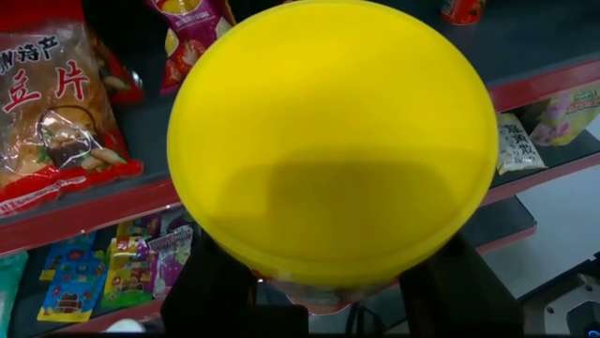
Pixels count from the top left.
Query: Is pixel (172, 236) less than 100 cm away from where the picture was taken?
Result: Yep
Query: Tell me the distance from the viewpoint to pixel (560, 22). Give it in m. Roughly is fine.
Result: 0.51 m
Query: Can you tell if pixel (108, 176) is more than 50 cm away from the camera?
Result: Nope
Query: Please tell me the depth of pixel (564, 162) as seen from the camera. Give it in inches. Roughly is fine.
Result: 34 in
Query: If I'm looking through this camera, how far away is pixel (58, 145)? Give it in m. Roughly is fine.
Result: 0.35 m
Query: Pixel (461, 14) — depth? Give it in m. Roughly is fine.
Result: 0.51 m
